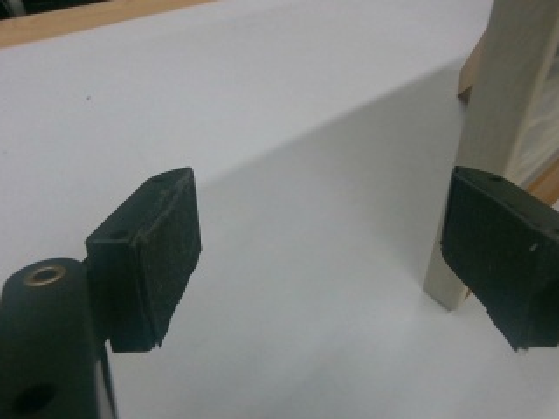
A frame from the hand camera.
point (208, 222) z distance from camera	20.4 centimeters.
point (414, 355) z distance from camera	16.3 centimeters.
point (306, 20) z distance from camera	38.0 centimeters.
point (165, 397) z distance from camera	14.6 centimeters.
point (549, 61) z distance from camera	11.0 centimeters.
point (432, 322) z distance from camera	17.4 centimeters.
